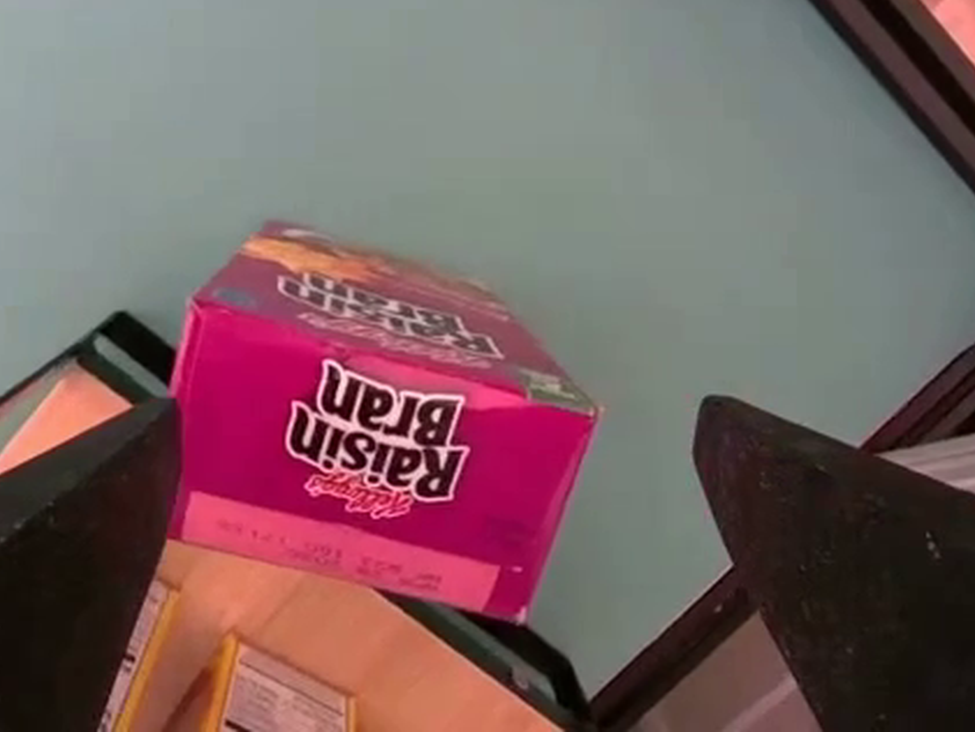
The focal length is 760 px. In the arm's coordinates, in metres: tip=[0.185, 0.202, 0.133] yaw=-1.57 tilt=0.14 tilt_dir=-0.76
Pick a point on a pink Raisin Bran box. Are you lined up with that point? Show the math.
Pink Raisin Bran box: at (385, 450)
Where the gripper would land: (440, 399)
Error right in the image ~ -0.009 m
Error up in the image ~ -0.009 m
Image right, in the arm's axes = (cos(yaw), sin(yaw)) = (cos(-1.57), sin(-1.57)) = (0.001, -1.000)
Image up, in the arm's axes = (-sin(yaw), cos(yaw)) = (1.000, 0.001)
Move = error right * image right + error up * image up = -0.009 * (0.001, -1.000) + (-0.009) * (1.000, 0.001) = (-0.009, 0.009) m
Goal = tip + move = (0.185, 0.202) + (-0.009, 0.009) = (0.176, 0.211) m
Length of the move = sqrt((-0.009)**2 + 0.009**2) = 0.013 m
Lined up (within 0.02 m)? 0.013 < 0.02, so yes
